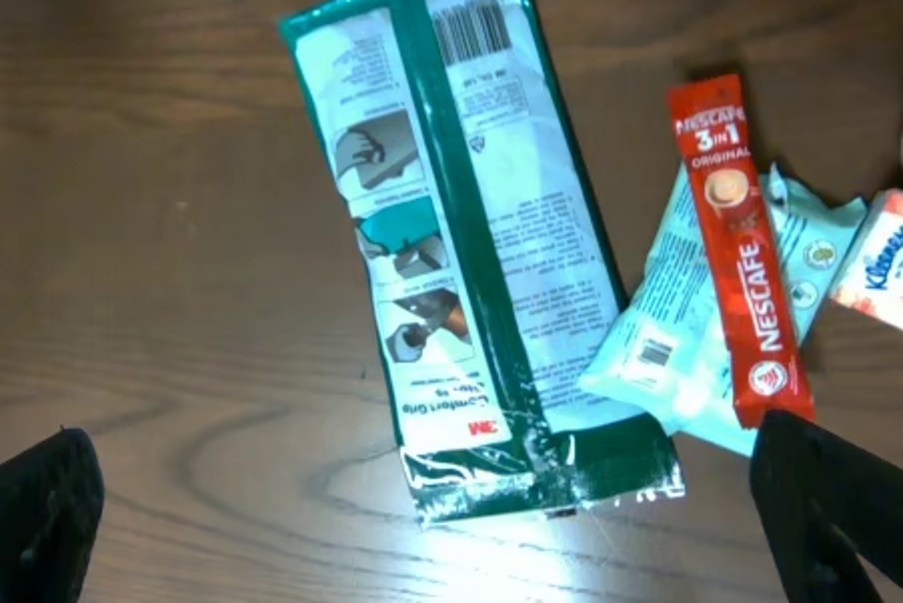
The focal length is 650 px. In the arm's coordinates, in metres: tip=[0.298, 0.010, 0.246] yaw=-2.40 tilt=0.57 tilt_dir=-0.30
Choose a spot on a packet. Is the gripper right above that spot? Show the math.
Packet: at (423, 61)
Spot straight below the gripper: (562, 336)
Error right in the image ~ -0.070 m
Error up in the image ~ 0.143 m
Image right, in the arm's axes = (cos(yaw), sin(yaw)) = (cos(-2.40), sin(-2.40)) = (-0.737, -0.675)
Image up, in the arm's axes = (-sin(yaw), cos(yaw)) = (0.675, -0.737)
Move = error right * image right + error up * image up = -0.070 * (-0.737, -0.675) + 0.143 * (0.675, -0.737) = (0.148, -0.058) m
Goal = tip + move = (0.298, 0.010) + (0.148, -0.058) = (0.446, -0.048) m
Distance to move = sqrt(0.148**2 + (-0.058)**2) = 0.159 m
Lined up (within 0.02 m)? 0.159 >= 0.02, so no
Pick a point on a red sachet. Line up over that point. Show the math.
Red sachet: at (711, 131)
Spot straight below the gripper: (562, 336)
Error right in the image ~ 0.067 m
Error up in the image ~ 0.094 m
Image right, in the arm's axes = (cos(yaw), sin(yaw)) = (cos(-2.40), sin(-2.40)) = (-0.737, -0.675)
Image up, in the arm's axes = (-sin(yaw), cos(yaw)) = (0.675, -0.737)
Move = error right * image right + error up * image up = 0.067 * (-0.737, -0.675) + 0.094 * (0.675, -0.737) = (0.014, -0.115) m
Goal = tip + move = (0.298, 0.010) + (0.014, -0.115) = (0.312, -0.105) m
Distance to move = sqrt(0.014**2 + (-0.115)**2) = 0.116 m
Already lined up (within 0.02 m)? 0.116 >= 0.02, so no
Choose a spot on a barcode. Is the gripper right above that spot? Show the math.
Barcode: at (471, 33)
Spot straight below the gripper: (562, 336)
Error right in the image ~ -0.045 m
Error up in the image ~ 0.157 m
Image right, in the arm's axes = (cos(yaw), sin(yaw)) = (cos(-2.40), sin(-2.40)) = (-0.737, -0.675)
Image up, in the arm's axes = (-sin(yaw), cos(yaw)) = (0.675, -0.737)
Move = error right * image right + error up * image up = -0.045 * (-0.737, -0.675) + 0.157 * (0.675, -0.737) = (0.139, -0.085) m
Goal = tip + move = (0.298, 0.010) + (0.139, -0.085) = (0.437, -0.075) m
Distance to move = sqrt(0.139**2 + (-0.085)**2) = 0.163 m
Lined up (within 0.02 m)? 0.163 >= 0.02, so no
